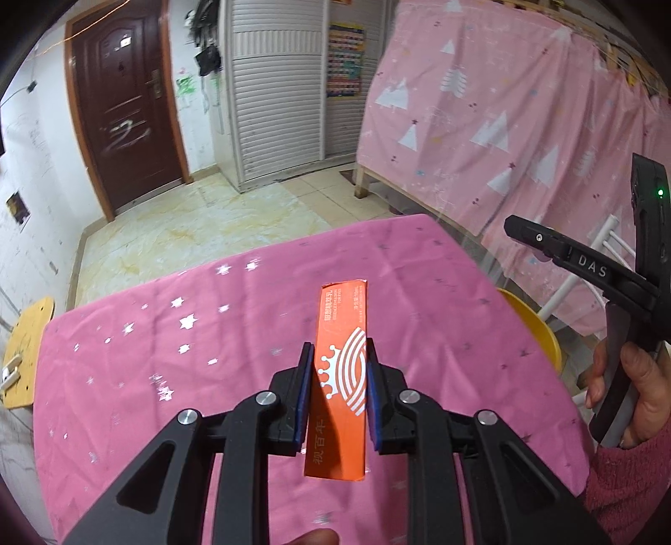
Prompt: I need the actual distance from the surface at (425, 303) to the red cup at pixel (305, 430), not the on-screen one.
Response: This photo doesn't show any red cup.

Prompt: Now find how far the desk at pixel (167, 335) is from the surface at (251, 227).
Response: About 142.3 cm apart.

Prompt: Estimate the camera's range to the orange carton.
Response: The camera is 9.9 cm from the orange carton.

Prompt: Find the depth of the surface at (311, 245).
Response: That's 28.4 cm.

